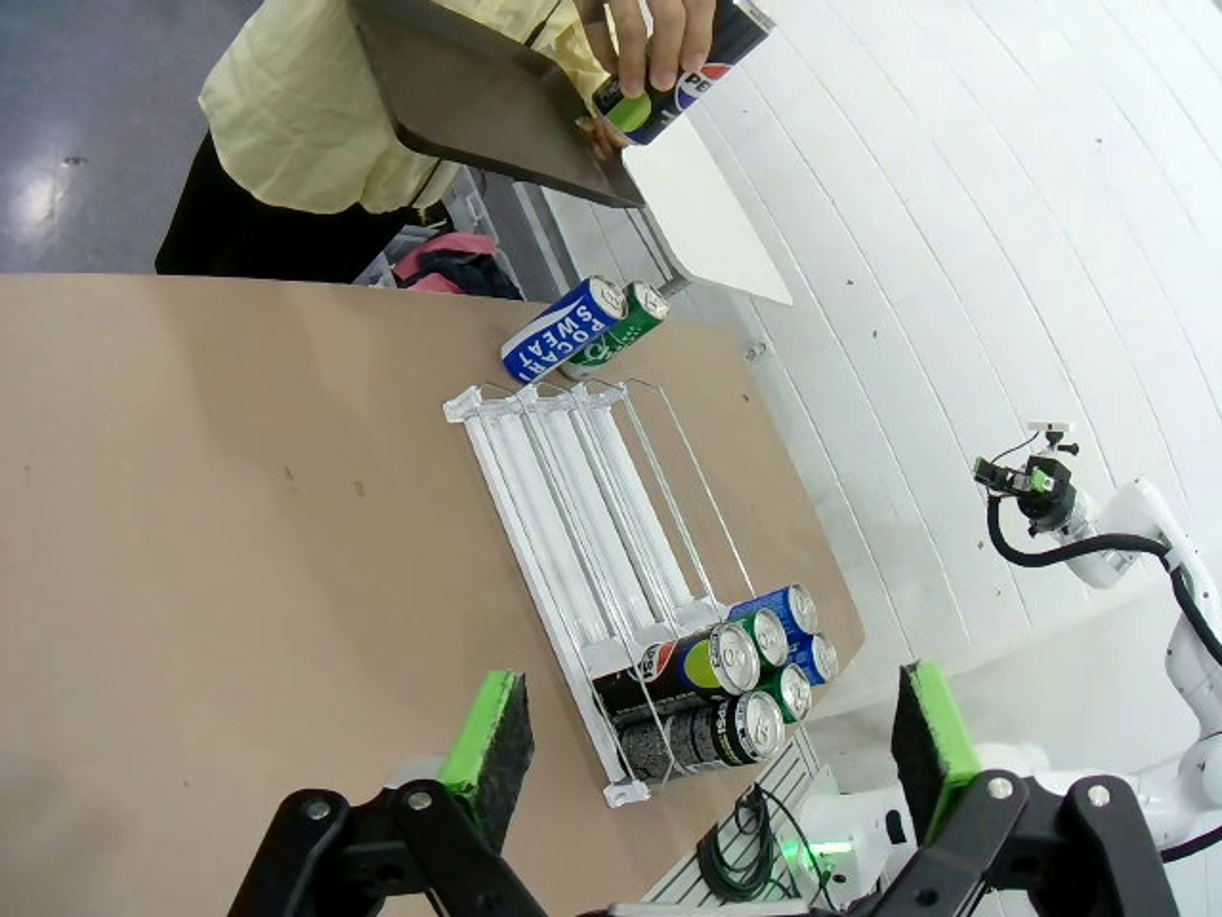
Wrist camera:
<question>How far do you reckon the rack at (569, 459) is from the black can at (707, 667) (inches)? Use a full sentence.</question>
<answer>The distance separating the rack at (569, 459) and the black can at (707, 667) is roughly 10.8 inches.</answer>
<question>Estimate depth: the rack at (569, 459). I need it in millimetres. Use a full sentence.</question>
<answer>The camera sees the rack at (569, 459) at a depth of 688 millimetres.</answer>
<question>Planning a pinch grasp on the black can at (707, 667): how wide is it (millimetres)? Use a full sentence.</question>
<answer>To grasp the black can at (707, 667), the gripper must open about 56 millimetres.</answer>
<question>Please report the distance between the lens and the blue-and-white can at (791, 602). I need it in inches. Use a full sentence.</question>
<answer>The estimated depth of the blue-and-white can at (791, 602) from the camera is 24.5 inches.</answer>
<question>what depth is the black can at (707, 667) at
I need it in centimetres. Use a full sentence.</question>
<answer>Seen from the camera, the black can at (707, 667) lies at a depth of 49.2 centimetres.</answer>
